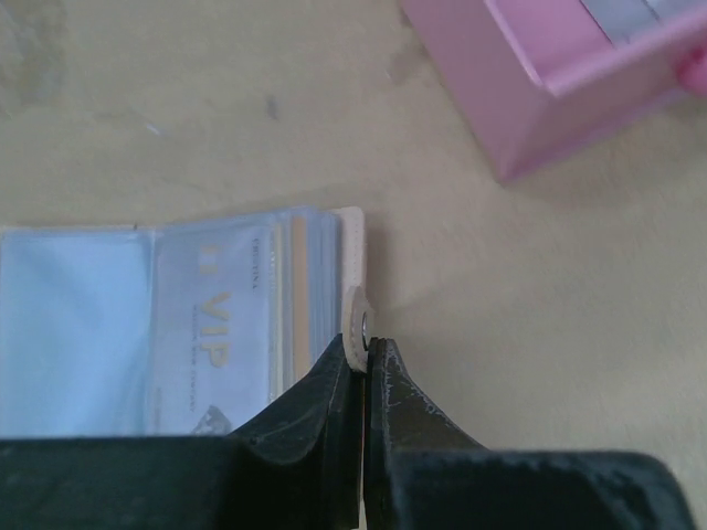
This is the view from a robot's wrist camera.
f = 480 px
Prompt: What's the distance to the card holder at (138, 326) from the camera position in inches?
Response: 7.5in.

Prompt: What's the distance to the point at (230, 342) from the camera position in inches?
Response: 6.9in.

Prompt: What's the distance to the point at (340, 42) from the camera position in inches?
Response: 8.4in.

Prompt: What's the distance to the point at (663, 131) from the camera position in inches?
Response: 7.4in.

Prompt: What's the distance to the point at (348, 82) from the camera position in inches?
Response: 8.2in.

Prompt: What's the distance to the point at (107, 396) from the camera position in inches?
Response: 7.4in.

